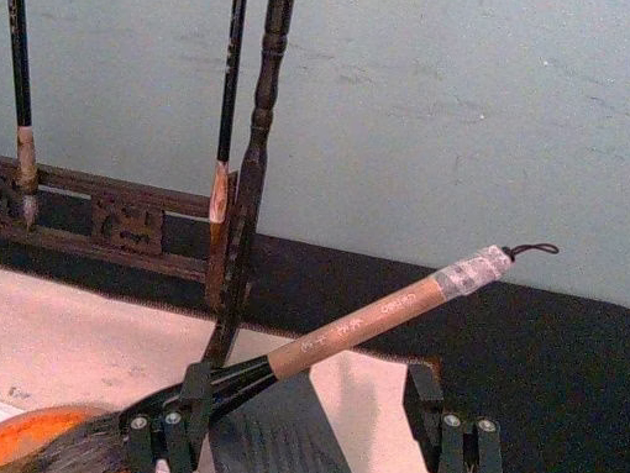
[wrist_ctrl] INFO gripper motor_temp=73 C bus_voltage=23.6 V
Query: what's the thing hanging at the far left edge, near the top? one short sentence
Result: It's a brush with a dark handle.
Query: Of the surface at (237, 400) and the surface at (262, 173), which sits deeper in the scene?
Result: surface at (262, 173)
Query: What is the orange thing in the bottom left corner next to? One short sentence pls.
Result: It's next to the dark bristles at the bottom of the picture.
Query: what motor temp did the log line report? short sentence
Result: The log line reported a motor temp of 73 C.
Query: Find the distance between the spot @ (278, 419) and the camera. In millimeters, please.
Result: 232
Query: How far is it from the spot @ (278, 419) over to the surface at (262, 173)? In millimeters, please.
Result: 134
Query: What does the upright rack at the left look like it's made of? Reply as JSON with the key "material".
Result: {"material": "wood"}
Query: What's the depth of the spot @ (67, 458) in this frame? In millimeters, please.
Result: 208
